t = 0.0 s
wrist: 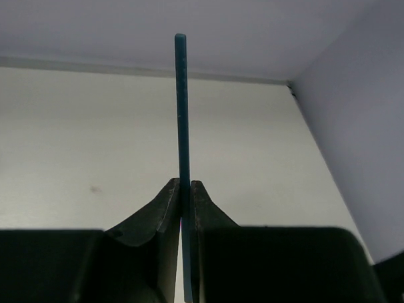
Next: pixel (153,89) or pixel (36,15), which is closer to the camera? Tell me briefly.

pixel (36,15)

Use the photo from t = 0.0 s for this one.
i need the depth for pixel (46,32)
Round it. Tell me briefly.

0.46 metres.

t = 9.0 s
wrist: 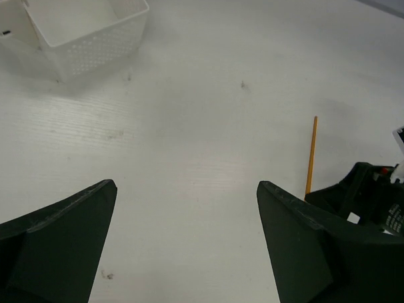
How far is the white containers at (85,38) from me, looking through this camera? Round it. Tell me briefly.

0.27 metres.

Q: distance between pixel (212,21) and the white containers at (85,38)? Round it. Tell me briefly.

Straight line: 0.25 metres.

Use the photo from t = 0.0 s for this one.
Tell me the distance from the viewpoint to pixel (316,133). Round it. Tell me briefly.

About 0.82 metres from the camera.

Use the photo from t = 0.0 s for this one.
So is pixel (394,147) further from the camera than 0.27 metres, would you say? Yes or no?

yes

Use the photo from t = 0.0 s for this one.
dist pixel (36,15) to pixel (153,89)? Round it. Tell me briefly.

Looks like 0.25 metres.

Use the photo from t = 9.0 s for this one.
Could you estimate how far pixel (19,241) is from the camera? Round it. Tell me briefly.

About 0.07 metres from the camera.

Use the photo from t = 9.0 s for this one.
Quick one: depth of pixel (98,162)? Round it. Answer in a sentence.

Its depth is about 0.35 metres.

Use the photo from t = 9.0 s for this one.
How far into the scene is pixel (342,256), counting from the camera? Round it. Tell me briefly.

Estimated at 0.06 metres.

